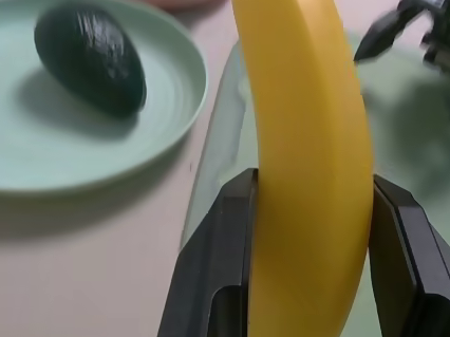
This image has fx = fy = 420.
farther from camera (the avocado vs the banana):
the avocado
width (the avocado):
5.3 cm
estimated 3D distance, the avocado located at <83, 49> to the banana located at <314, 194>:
22.0 cm
